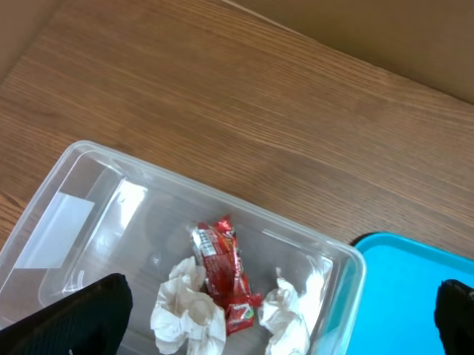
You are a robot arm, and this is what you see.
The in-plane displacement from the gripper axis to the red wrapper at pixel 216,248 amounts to 3.0 inches to the left and 6.2 inches down.
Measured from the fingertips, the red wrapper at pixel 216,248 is 11.1 inches away.
